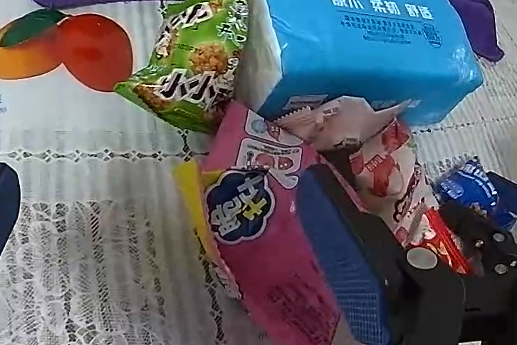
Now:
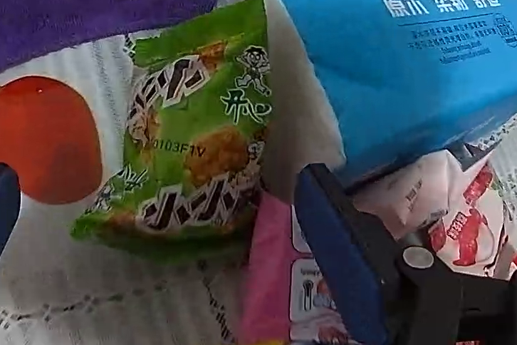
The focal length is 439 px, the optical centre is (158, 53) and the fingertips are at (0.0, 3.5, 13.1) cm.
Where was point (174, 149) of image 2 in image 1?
[185, 48]
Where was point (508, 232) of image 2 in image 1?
[419, 184]
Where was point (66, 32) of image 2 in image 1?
out of view
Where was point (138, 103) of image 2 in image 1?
[166, 30]
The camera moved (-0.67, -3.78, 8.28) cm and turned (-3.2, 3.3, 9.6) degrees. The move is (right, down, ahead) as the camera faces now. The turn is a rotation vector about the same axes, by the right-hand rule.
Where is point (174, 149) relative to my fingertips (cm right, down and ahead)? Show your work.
Same point in image 1: (185, 48)
Lens distortion: small
Corrected for the turn = (185, 48) rotated by (3.2, -3.3, -9.6) degrees = (157, 21)
Disparity in y = 21 - 149 = -128 px
Pixels from centre = 21 - 53 = -32 px
Depth = (focal length * move down - pixels from centre * move ahead) / disparity = (439 * (-3.78) - (-32) * 8.28) / (-128) = (-1659.42 - (-264.96)) / (-128) = -1394.46 / (-128) = 10.9 cm
Right of the camera = (x - centre x) * depth / focal length = (174 - 158) * 10.9 / 439 = 0.4 cm
Down from the camera = (y - centre y) * depth / focal length = (149 - 53) * 10.9 / 439 = 2.4 cm
From the fingertips = (right, down, depth) - fingertips = (0.4, 2.4, 10.9) - (0.0, 3.5, 13.1) = (0.4, -1.1, -2.2) cm
Between the fingers? maybe
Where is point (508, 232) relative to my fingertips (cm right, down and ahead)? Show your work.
Same point in image 1: (419, 184)
Lens distortion: too large to triangulate
Depth by eye: about 14.8 cm
Right of the camera: about 17.0 cm
Down from the camera: about 8.7 cm
From the fingertips = (right, down, depth) - fingertips = (17.0, 8.7, 14.8) - (0.0, 3.5, 13.1) = (17.0, 5.2, 1.7) cm
Between the fingers? no
